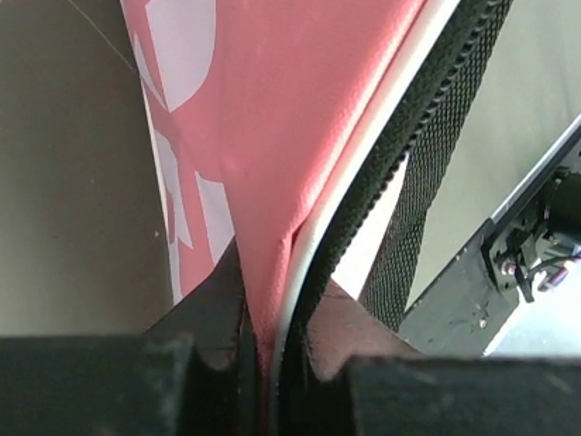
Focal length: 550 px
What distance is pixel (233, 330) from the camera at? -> 8.2 centimetres
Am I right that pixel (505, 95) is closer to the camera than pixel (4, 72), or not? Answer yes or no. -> no
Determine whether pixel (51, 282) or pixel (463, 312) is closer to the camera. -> pixel (51, 282)
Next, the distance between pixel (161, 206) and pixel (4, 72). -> 9.4 centimetres
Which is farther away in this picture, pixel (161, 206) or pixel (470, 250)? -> pixel (470, 250)
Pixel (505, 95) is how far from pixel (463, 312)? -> 18.2 centimetres
